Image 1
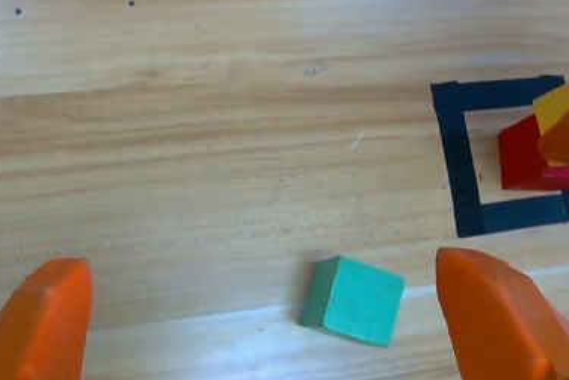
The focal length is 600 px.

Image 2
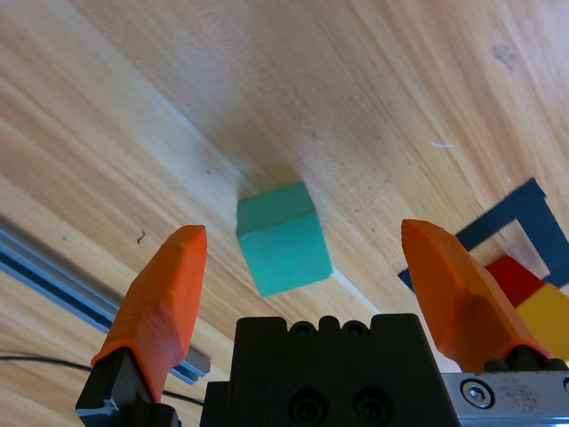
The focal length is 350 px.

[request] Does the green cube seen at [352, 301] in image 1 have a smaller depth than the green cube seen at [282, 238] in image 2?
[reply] No.
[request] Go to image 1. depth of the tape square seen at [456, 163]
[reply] About 15.2 in.
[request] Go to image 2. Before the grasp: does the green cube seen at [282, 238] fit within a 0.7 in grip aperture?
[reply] No.
